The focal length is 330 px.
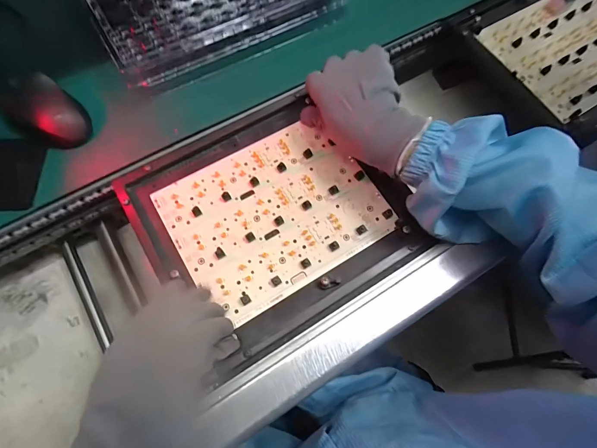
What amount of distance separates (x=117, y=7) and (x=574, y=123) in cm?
54.6

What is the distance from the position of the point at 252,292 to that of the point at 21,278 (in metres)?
0.324

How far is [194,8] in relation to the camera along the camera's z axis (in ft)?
1.259

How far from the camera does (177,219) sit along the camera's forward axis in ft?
1.156

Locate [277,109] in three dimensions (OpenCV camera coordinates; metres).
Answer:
(-0.025, -0.136, 0.397)

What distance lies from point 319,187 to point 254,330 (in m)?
0.164

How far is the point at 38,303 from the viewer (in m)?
0.420

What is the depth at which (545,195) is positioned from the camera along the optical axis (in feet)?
0.821

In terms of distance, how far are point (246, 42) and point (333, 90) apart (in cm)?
15.7

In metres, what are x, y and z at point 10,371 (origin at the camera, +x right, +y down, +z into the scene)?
(-0.339, 0.174, 0.391)

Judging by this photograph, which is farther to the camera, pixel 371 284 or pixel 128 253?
pixel 128 253

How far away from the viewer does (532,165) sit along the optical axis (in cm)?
25.4

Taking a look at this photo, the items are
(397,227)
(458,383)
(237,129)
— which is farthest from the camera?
(458,383)

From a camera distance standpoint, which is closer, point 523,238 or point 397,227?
point 523,238

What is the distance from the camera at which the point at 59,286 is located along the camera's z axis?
427 mm

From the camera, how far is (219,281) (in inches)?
13.09

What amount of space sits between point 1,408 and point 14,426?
2.9cm

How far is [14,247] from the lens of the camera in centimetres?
36.0

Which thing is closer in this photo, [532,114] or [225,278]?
[225,278]

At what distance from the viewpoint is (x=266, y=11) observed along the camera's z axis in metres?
0.394

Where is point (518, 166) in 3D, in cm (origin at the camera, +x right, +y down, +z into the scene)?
(17.1, -4.5, 25.9)

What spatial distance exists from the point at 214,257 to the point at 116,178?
0.134 metres

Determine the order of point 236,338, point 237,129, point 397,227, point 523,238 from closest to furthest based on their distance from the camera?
point 523,238
point 236,338
point 397,227
point 237,129
